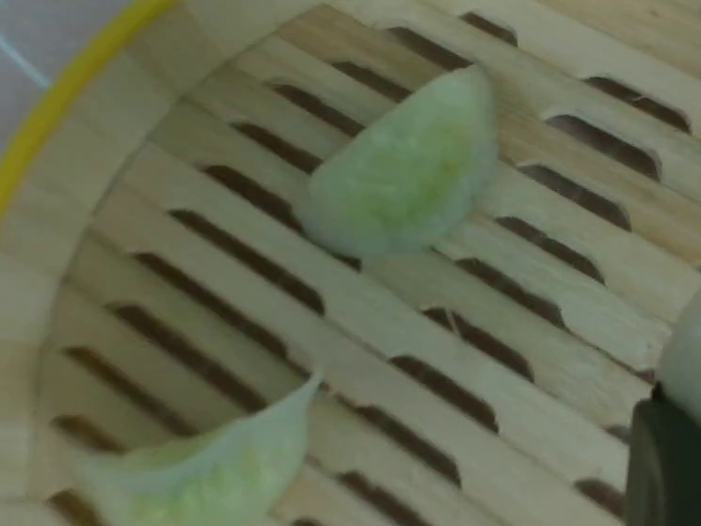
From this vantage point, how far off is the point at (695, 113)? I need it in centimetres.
approx. 22 cm
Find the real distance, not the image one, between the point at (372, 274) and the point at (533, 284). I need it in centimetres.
approx. 4 cm
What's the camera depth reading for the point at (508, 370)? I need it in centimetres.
approx. 21 cm
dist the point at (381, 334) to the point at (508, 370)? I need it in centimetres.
approx. 3 cm
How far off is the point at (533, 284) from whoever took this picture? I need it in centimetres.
approx. 21 cm
